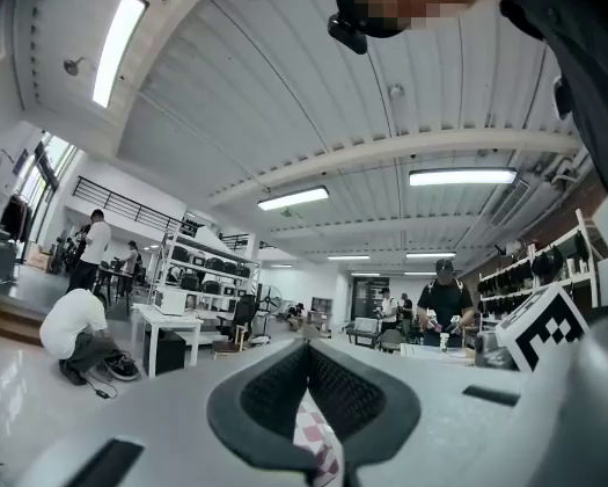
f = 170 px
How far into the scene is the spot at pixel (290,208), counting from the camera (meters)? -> 3.48 m.
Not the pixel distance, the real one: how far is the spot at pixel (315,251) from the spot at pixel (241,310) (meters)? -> 3.52 m.
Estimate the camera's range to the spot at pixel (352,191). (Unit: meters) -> 2.70 m.
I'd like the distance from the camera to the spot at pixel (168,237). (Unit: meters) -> 2.60 m.
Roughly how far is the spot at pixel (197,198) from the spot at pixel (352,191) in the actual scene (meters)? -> 2.96 m.
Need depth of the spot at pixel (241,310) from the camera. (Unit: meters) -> 2.64 m.
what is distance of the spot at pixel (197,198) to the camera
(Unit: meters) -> 3.19 m.
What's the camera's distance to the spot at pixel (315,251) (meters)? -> 5.76 m.
